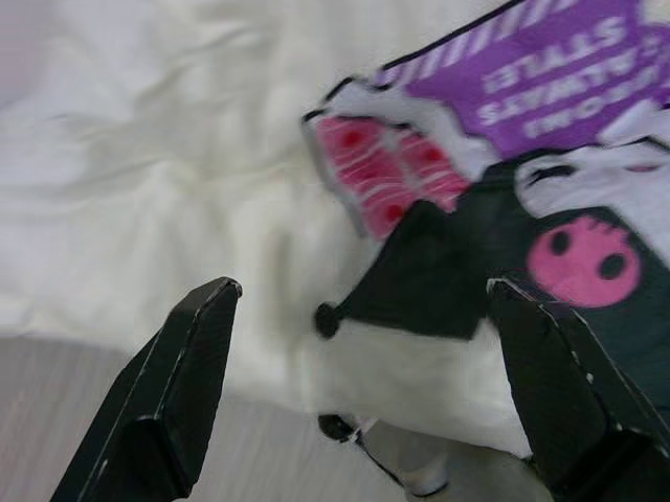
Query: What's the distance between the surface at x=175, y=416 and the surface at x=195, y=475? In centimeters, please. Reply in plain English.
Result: Measured point to point, the surface at x=175, y=416 and the surface at x=195, y=475 are 2 cm apart.
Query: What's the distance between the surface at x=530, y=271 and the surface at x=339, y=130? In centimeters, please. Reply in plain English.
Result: Measured point to point, the surface at x=530, y=271 and the surface at x=339, y=130 are 11 cm apart.
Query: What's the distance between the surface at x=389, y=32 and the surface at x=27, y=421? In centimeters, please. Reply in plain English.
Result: Measured point to point, the surface at x=389, y=32 and the surface at x=27, y=421 are 98 cm apart.
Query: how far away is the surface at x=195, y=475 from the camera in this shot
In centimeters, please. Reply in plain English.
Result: The surface at x=195, y=475 appears at a camera distance of 8 cm.
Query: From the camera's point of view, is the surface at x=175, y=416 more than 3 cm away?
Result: yes
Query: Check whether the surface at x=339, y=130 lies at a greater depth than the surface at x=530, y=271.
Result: yes
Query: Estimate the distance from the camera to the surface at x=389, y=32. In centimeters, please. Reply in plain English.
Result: The surface at x=389, y=32 appears at a camera distance of 20 cm.
